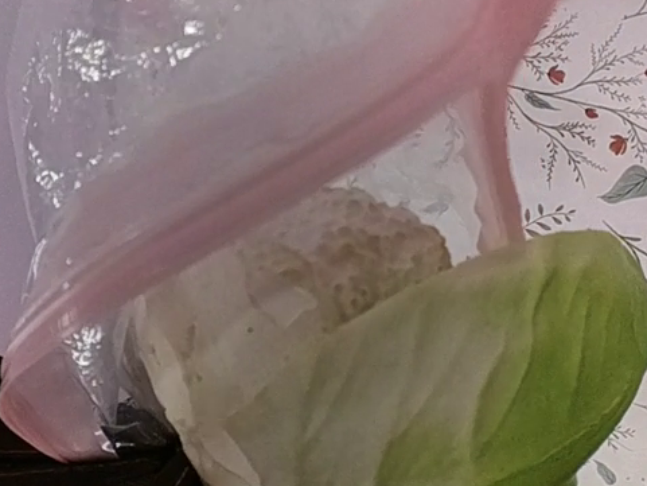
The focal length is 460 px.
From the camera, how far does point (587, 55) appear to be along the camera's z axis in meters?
0.221

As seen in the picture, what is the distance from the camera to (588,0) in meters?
0.211

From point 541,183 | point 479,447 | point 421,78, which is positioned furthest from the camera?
point 541,183

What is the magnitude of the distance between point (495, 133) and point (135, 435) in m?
0.253

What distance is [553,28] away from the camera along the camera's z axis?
23.0 cm

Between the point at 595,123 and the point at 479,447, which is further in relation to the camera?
the point at 595,123

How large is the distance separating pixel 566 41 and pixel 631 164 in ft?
0.271

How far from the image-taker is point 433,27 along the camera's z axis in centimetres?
22.1

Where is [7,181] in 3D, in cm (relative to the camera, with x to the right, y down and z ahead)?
(-47.1, -8.6, 56.7)

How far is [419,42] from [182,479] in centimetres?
21.8

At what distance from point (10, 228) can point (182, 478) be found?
0.681 meters

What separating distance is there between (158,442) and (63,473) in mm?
22

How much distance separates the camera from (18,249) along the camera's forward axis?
1.978ft

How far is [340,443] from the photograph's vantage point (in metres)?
0.069

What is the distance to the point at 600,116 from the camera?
225mm

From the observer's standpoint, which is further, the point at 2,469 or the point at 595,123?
the point at 595,123

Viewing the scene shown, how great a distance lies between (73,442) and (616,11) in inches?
12.02

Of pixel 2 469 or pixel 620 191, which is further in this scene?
pixel 620 191

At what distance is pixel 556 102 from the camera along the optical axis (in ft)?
0.791

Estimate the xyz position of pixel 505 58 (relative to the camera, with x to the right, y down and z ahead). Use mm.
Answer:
(113, -115, 255)

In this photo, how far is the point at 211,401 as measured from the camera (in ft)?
0.255

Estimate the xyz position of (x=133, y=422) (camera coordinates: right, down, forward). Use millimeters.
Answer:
(-40, 37, 86)

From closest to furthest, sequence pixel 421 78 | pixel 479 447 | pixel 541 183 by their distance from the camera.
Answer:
pixel 479 447, pixel 421 78, pixel 541 183
